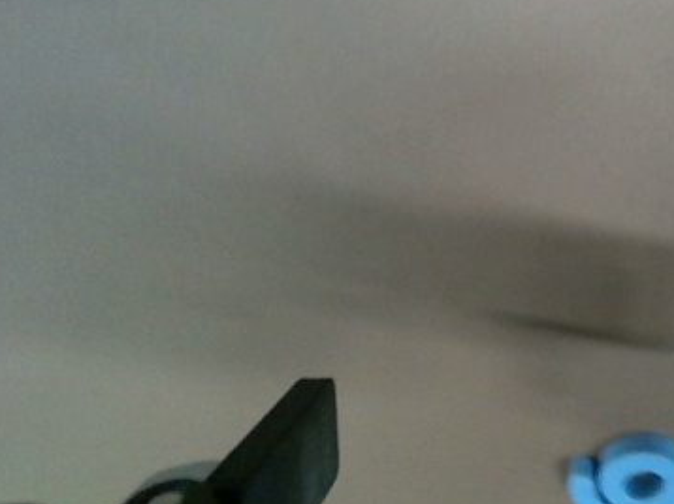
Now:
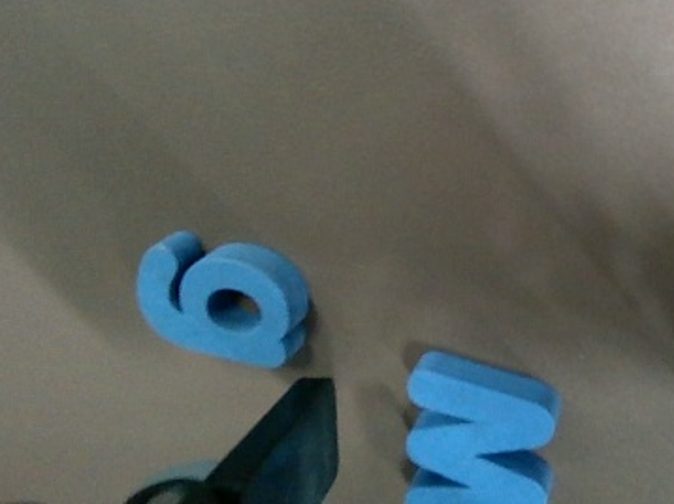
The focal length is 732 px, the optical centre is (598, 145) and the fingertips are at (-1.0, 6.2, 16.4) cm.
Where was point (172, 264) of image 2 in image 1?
[589, 482]
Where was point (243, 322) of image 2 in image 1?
[657, 489]
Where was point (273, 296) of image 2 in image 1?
[664, 463]
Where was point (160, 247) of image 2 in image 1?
[575, 475]
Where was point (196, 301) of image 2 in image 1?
[619, 494]
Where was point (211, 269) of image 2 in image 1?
[616, 470]
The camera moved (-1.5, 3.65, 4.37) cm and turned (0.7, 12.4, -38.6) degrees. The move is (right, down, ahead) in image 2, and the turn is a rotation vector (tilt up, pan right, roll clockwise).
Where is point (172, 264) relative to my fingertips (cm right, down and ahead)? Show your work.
Same point in image 1: (589, 482)
Lens distortion: small
Without the rotation = (589, 482) rotated by (-0.7, -12.4, 38.6) degrees = (210, 374)
Disparity in y = 374 - 264 = 110 px
Pixels from centre = 374 - 145 = 229 px
Depth = (focal length * move down - pixels from centre * move ahead) / disparity = (732 * 3.65 - 229 * 4.37) / 110 = (2671.8 - 1000.73) / 110 = 1671.07 / 110 = 15.2 cm
Right of the camera ~ -9.0 cm
Down from the camera ~ 2.5 cm
From the fingertips = (right, down, depth) - fingertips = (-9.0, 2.5, 15.2) - (-1.0, 6.2, 16.4) = (-8.0, -3.7, -1.2) cm
Between the fingers? no
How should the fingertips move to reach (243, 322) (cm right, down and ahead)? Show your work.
Same point in image 1: (657, 489)
Lens distortion: small
Without the rotation = (657, 489) rotated by (-0.7, -12.4, 38.6) degrees = (267, 420)
Disparity in y = 420 - 322 = 98 px
Pixels from centre = 420 - 145 = 275 px
Depth = (focal length * move down - pixels from centre * move ahead) / disparity = (732 * 3.65 - 275 * 4.37) / 98 = (2671.8 - 1201.75) / 98 = 1470.05 / 98 = 15.0 cm
Right of the camera = (x - centre x) * depth / focal length = (243 - 598) * 15.0 / 732 = -7.3 cm
Down from the camera = (y - centre y) * depth / focal length = (322 - 145) * 15.0 / 732 = 3.6 cm
From the fingertips = (right, down, depth) - fingertips = (-7.3, 3.6, 15.0) - (-1.0, 6.2, 16.4) = (-6.3, -2.6, -1.4) cm
Between the fingers? no
